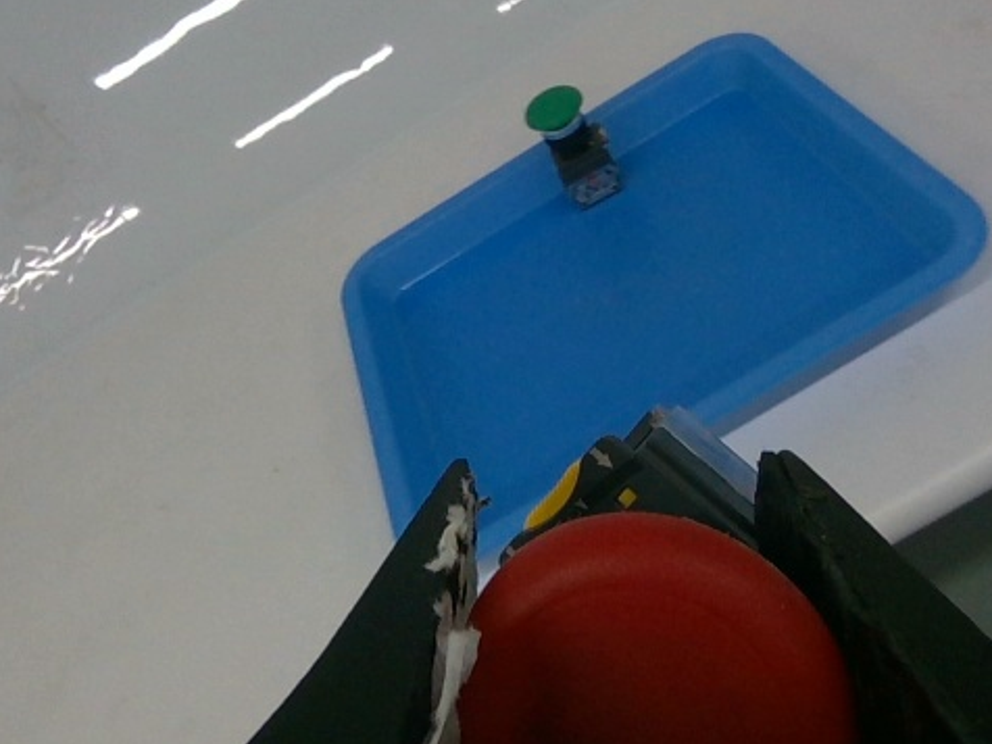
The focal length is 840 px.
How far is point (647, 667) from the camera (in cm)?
7.3
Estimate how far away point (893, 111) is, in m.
0.494
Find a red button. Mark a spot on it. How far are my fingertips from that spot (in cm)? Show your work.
Where the fingertips would meet: at (621, 489), depth ~ 10.0 cm
Red button: at (657, 655), depth ~ 7.3 cm
Ahead = object depth - fingertip depth = 7.3 - 10.0 = -2.7 cm
Right of the fingertips ~ 0.1 cm
Down from the fingertips ~ 0.9 cm
Straight-line distance = sqrt(ahead**2 + right**2 + down**2) = sqrt((-2.7)**2 + 0.1**2 + 0.9**2) = 2.8 cm
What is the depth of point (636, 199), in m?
0.539
